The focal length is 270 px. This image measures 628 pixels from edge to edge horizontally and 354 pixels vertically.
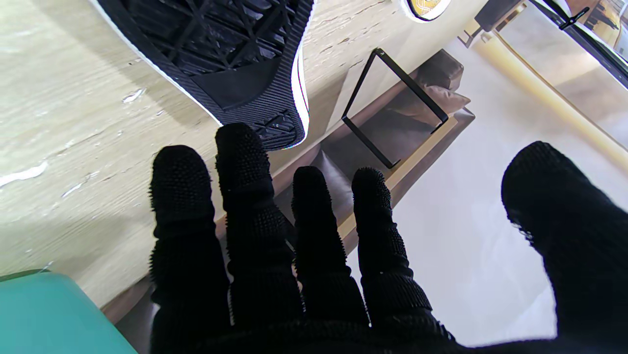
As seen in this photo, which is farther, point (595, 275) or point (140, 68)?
point (140, 68)

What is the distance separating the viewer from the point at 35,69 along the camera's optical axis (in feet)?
0.383

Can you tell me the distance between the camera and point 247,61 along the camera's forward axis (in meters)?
0.131

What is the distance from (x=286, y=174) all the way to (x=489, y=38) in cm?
79.3

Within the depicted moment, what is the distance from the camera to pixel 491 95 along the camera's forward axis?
76.8 cm

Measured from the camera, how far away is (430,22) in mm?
512

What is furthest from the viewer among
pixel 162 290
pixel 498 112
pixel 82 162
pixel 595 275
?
pixel 498 112

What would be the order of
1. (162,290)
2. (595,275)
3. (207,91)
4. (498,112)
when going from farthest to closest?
(498,112) > (207,91) > (162,290) > (595,275)

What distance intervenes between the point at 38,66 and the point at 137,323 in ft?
1.364

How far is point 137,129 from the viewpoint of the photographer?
19.0 centimetres

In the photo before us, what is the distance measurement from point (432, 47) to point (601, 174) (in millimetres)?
565

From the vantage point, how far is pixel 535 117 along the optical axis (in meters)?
0.761

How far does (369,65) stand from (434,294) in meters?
0.427

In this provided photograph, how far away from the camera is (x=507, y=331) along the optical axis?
1.604ft

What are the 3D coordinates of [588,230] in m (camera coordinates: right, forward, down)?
(0.067, 0.065, 0.014)

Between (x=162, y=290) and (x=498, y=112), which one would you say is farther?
(x=498, y=112)

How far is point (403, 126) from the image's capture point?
2.145 feet

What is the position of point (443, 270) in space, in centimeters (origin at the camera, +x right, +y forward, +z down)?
(24.0, 52.1, 18.5)

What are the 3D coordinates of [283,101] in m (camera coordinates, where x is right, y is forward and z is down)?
(-0.024, 0.171, -0.047)

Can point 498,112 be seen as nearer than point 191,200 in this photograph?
No

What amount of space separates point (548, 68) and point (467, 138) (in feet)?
1.387

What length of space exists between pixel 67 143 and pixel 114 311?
36.3 cm

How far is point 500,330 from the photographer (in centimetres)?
48.9
